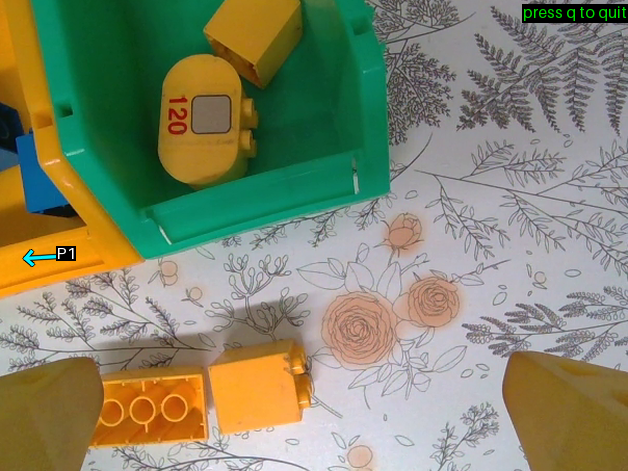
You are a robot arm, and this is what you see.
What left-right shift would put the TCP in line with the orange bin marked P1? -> Left by 12.6 centimeters.
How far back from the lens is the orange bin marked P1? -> 18.4 centimeters.
